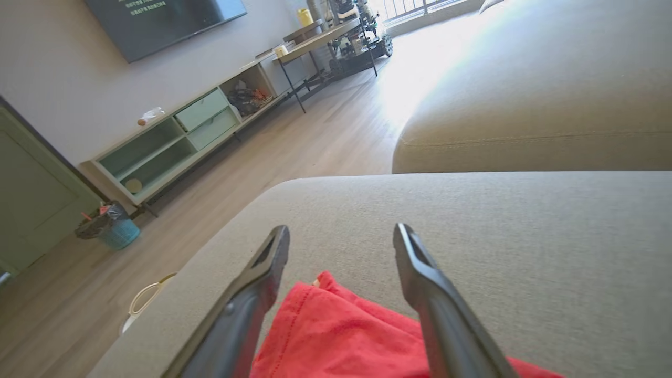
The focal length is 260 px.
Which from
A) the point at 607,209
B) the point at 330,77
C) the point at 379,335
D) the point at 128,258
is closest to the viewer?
the point at 379,335

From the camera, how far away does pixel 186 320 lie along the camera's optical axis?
31.2cm

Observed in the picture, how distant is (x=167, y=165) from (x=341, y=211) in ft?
6.712

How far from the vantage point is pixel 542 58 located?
1.593 feet

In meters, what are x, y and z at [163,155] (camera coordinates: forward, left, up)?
(1.884, 1.274, 0.404)

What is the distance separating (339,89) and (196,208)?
1610 mm

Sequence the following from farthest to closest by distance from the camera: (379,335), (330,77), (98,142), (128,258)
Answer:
(330,77) → (98,142) → (128,258) → (379,335)

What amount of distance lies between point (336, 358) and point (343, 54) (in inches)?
121.07

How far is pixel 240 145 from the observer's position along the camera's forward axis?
2.278 m

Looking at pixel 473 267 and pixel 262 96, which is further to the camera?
pixel 262 96

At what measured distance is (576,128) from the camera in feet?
1.156

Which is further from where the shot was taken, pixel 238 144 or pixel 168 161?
pixel 238 144

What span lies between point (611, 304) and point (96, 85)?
2560 mm

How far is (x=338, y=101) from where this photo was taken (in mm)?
2102

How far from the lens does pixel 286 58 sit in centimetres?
202.8

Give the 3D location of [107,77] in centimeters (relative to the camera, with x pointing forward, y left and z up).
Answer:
(174.4, 160.2, 92.5)

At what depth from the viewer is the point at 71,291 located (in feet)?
4.803

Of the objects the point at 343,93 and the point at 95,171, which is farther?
the point at 343,93

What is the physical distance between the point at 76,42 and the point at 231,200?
1527 millimetres

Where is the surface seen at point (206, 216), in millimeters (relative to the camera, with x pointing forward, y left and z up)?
(1487, 750, -35)

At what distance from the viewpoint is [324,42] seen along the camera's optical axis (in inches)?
82.17

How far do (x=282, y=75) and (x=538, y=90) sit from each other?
243.5cm

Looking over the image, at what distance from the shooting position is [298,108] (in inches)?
96.06
